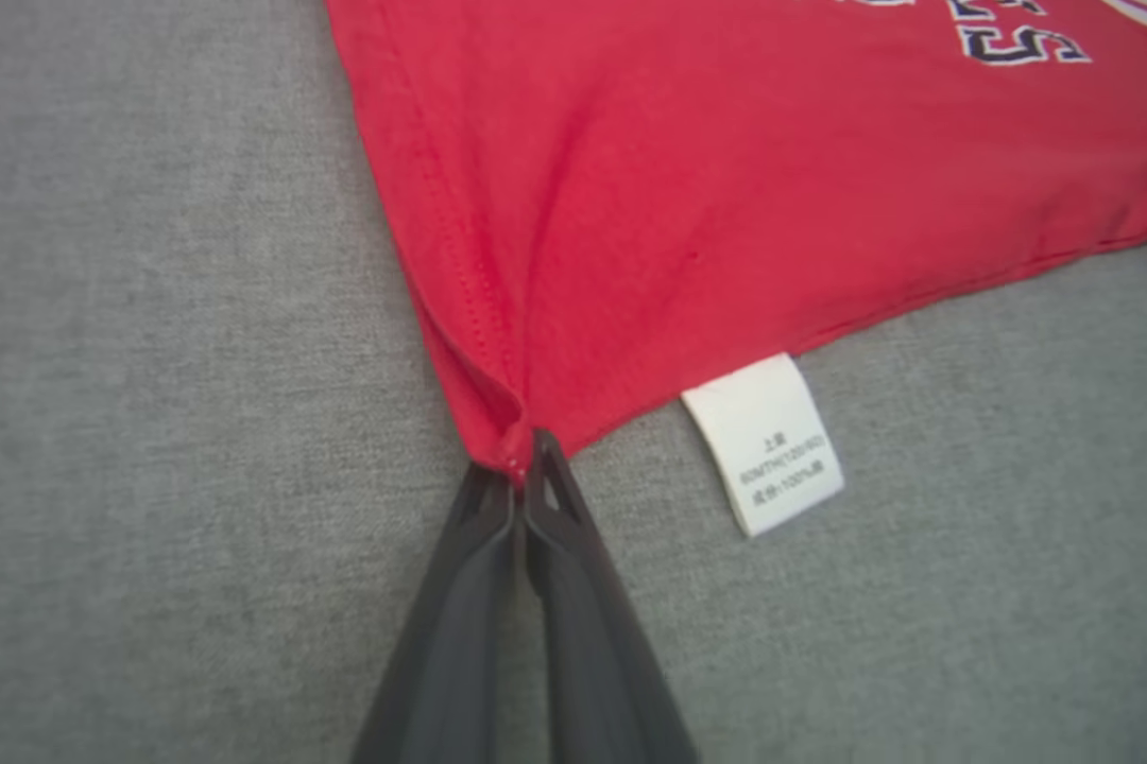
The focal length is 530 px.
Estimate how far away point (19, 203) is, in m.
0.100
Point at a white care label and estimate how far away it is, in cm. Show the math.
Location: (764, 444)
Edges: (734, 371), (799, 514)
Apparent size = √((799 - 734)² + (514 - 371)²) = 157 px
True size ≈ 3.1 cm
Depth = focal length × true size / apparent size = 530 × 3.1 / 157 = 10.5 cm
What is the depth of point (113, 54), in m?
0.120
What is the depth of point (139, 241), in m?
0.101
